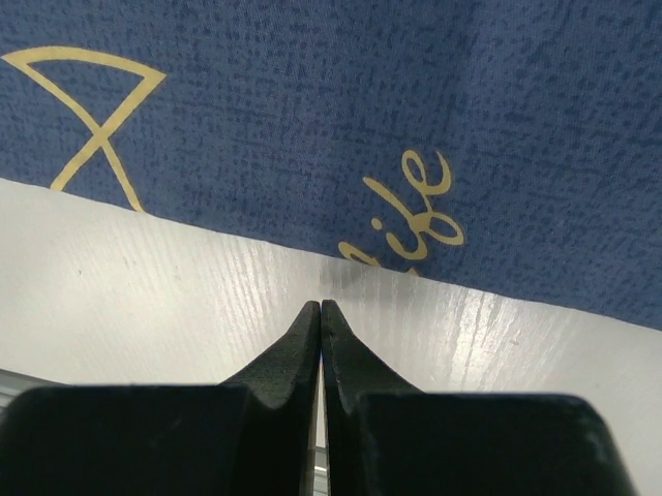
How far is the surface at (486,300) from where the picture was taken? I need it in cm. Roughly 13.6 cm.
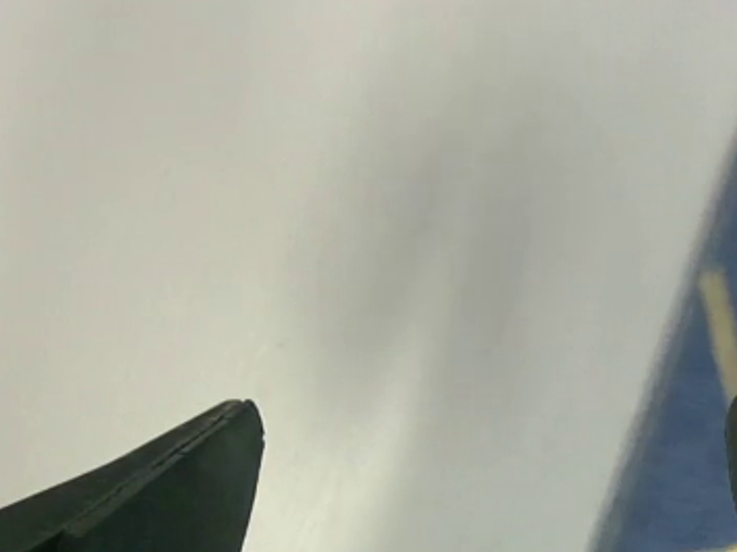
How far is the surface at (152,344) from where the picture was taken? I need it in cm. Roughly 28.0 cm.
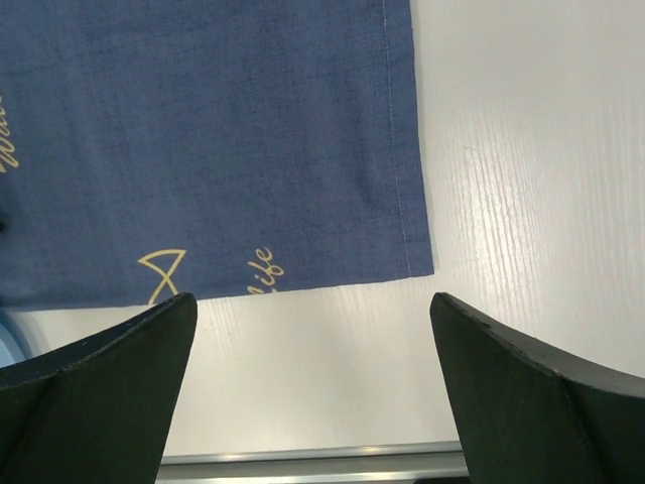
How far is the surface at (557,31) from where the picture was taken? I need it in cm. Roughly 27.4 cm.
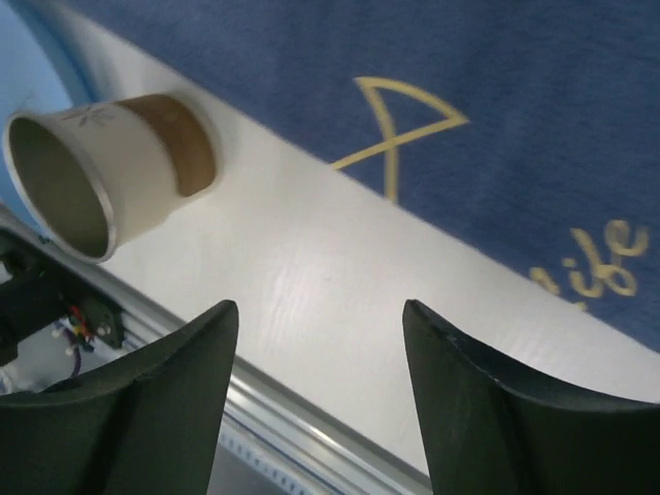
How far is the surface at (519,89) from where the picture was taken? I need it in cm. Roughly 14.7 cm.
